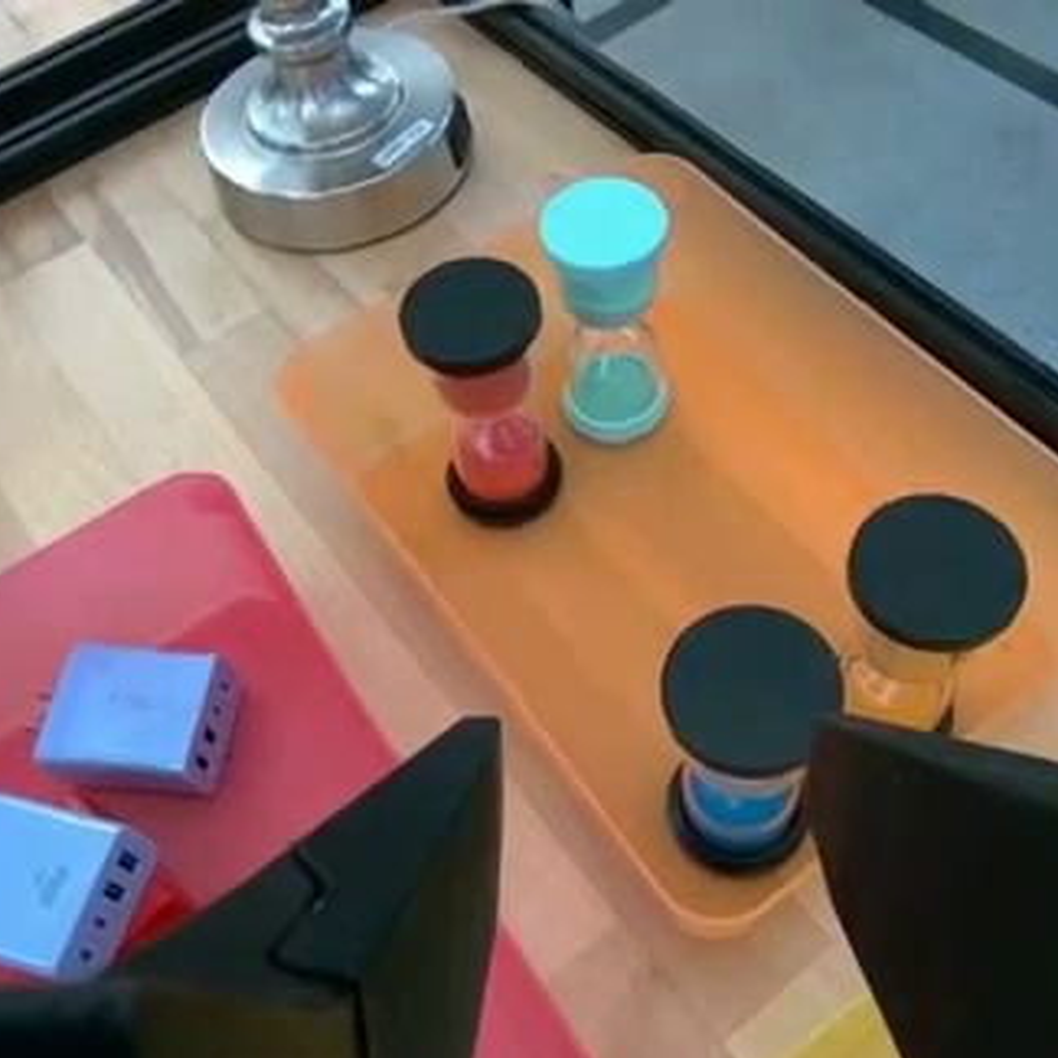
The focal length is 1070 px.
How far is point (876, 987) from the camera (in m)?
0.09
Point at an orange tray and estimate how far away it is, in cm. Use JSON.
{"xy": [824, 422], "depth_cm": 43.3}
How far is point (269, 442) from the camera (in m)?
0.46
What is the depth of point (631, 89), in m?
0.54
